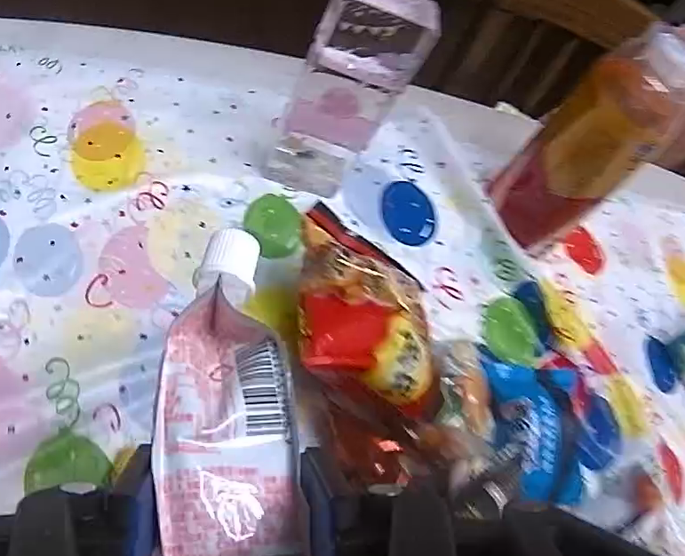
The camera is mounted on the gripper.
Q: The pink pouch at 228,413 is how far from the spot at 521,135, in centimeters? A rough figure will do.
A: 46 cm.
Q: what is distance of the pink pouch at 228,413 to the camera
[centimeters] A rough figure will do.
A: 14 cm.
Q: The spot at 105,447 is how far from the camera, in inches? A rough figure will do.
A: 12 in.
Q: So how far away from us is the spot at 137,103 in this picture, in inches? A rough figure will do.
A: 16 in.
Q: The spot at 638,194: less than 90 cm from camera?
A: Yes.
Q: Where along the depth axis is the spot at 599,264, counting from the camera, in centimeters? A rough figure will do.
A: 49 cm.
